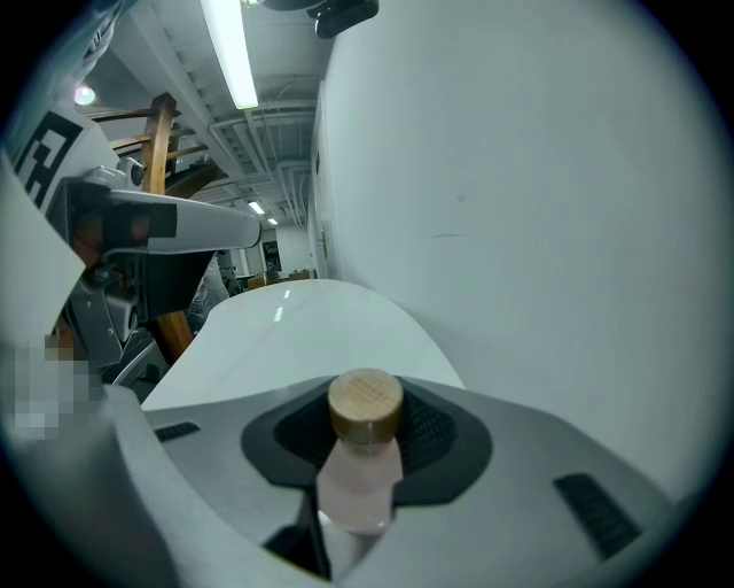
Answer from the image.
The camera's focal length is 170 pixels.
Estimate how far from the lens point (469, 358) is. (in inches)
6.5 inches
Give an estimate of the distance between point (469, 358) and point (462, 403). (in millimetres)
126 millimetres
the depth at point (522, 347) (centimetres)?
10.7 centimetres
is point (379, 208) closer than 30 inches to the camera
yep
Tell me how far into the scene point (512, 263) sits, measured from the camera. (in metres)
0.108 metres
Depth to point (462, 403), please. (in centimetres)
6.3 centimetres
